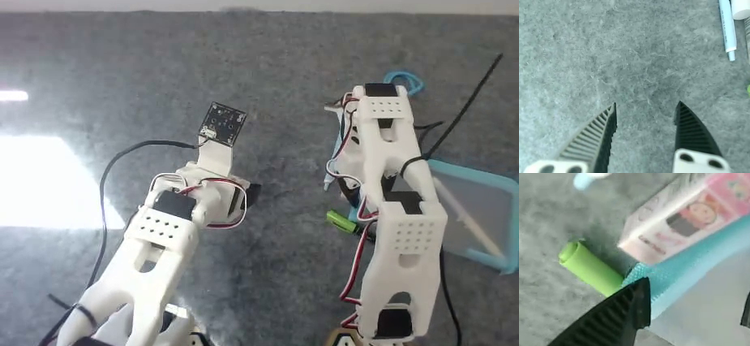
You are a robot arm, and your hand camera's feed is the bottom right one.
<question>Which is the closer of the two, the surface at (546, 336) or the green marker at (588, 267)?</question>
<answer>The green marker at (588, 267)</answer>
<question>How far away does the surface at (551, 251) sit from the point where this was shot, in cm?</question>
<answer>13.8 cm</answer>
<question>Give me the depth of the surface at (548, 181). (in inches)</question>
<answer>4.2 in</answer>
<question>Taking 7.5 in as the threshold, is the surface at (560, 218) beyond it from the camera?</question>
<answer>No</answer>
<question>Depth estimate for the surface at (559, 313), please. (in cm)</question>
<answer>18.4 cm</answer>
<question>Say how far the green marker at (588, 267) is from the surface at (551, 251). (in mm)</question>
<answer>21 mm</answer>
